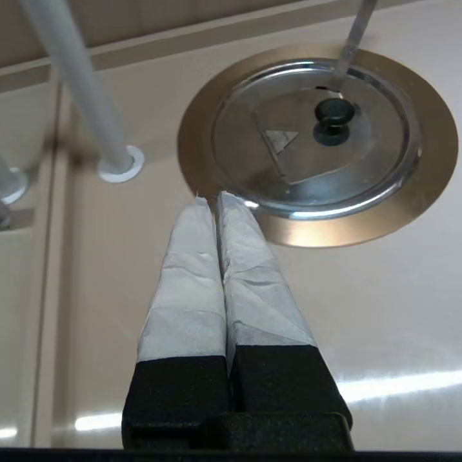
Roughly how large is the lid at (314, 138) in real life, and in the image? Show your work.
Physical span: about 22.6 cm
Edge pixels: (211, 138), (420, 138)
Span in pixels = 420 - 211 = 209 px
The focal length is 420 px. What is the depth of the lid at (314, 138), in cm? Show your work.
Depth = focal length * physical span / span in pixels = 420 * 22.6 / 209 = 45.4 cm
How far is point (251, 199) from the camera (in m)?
0.445
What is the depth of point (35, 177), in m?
0.515
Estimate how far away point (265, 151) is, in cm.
47.5
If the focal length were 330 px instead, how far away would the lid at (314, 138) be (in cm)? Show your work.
Depth = focal length * physical span / span in pixels = 330 * 22.6 / 209 = 35.7 cm
